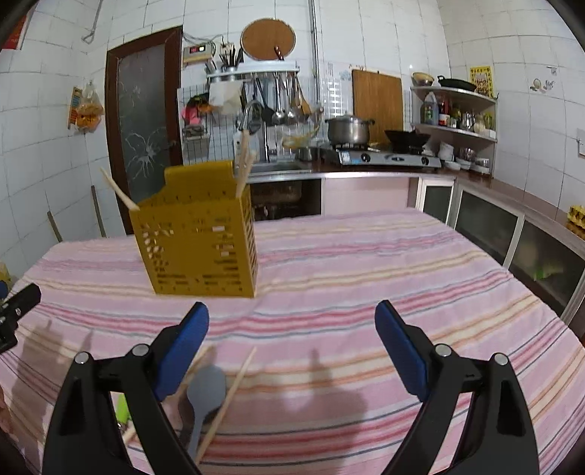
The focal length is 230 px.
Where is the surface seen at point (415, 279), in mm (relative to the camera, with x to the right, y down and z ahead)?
(174, 59, 292)

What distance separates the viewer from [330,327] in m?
0.233

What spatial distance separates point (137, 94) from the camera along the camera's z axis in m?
1.145

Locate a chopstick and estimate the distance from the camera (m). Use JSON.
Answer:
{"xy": [229, 397], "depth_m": 0.161}

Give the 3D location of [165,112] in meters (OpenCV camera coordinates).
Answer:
(-0.868, -0.858, 1.249)

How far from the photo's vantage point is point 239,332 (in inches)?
8.93

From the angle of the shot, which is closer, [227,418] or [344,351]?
[227,418]

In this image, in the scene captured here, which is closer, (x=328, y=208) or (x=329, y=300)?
(x=329, y=300)

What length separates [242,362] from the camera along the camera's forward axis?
196 millimetres

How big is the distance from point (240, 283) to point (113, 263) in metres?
0.295

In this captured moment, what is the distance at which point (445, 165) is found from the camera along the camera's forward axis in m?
1.374

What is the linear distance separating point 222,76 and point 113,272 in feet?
4.481

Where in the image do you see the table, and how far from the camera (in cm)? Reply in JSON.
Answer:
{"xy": [402, 273], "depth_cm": 30.7}

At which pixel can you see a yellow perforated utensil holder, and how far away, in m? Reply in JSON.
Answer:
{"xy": [199, 236], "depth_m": 0.255}

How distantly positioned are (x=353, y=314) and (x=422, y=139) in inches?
54.75

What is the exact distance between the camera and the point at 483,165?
4.107 ft

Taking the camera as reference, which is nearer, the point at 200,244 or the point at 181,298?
the point at 200,244

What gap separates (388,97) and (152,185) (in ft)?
6.197

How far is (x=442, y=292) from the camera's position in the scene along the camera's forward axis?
0.841 ft

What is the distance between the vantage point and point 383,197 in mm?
1208

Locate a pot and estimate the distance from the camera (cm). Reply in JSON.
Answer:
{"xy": [349, 132], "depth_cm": 113.7}

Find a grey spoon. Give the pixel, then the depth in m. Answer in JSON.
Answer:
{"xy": [205, 397], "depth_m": 0.151}
